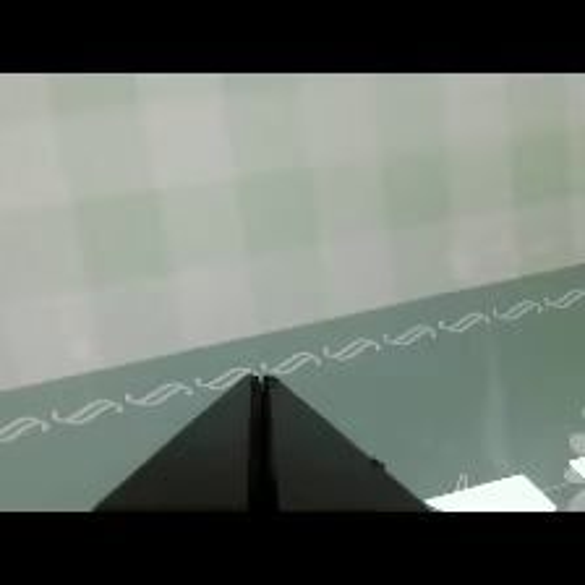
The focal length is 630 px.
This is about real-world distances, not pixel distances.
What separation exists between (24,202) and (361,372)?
189 mm

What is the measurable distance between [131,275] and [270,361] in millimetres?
83

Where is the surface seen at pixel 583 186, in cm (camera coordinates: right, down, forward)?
(18.0, -6.7, 36.4)

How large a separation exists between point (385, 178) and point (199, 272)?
0.358 ft

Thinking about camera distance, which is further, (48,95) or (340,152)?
(340,152)

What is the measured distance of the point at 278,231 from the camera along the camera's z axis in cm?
31.5

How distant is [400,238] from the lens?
1.102ft

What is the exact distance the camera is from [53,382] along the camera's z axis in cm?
29.4

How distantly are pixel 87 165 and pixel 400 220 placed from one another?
0.16m

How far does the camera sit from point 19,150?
0.28 metres

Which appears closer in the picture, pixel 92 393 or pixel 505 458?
pixel 92 393

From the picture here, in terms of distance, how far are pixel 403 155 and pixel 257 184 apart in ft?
0.27

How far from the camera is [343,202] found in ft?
1.06

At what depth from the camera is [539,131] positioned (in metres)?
0.35

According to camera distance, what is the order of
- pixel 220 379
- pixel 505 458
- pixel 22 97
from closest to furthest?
pixel 22 97, pixel 220 379, pixel 505 458

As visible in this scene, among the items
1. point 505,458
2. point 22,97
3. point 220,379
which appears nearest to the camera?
point 22,97

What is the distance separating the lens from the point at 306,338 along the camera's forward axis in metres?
0.33

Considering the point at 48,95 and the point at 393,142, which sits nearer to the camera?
the point at 48,95

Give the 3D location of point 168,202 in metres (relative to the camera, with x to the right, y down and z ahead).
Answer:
(-0.049, -0.048, 0.297)

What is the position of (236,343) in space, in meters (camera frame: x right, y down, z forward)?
(-0.018, 0.021, 0.318)

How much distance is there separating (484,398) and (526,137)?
150 mm

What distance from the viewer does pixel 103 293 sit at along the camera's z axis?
29.5 cm

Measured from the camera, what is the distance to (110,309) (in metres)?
0.30
